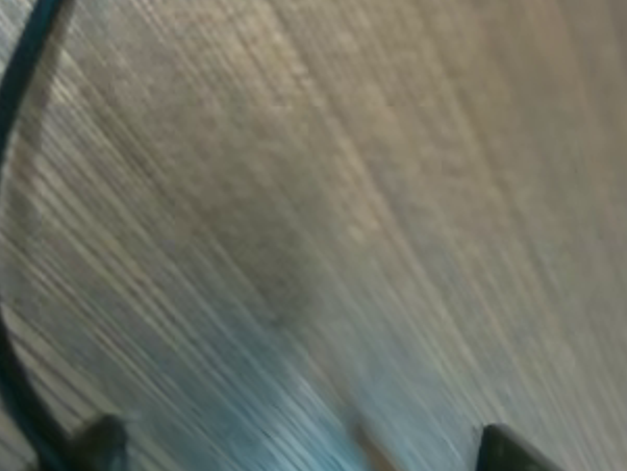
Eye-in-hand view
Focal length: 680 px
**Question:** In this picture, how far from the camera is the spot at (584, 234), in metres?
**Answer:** Roughly 0.184m.

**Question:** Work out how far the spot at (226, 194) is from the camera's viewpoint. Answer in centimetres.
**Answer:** That's 13.2cm.

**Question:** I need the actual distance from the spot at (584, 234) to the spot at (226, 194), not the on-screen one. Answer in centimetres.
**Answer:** Close to 10.5cm.

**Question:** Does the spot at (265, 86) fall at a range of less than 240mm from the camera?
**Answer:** yes

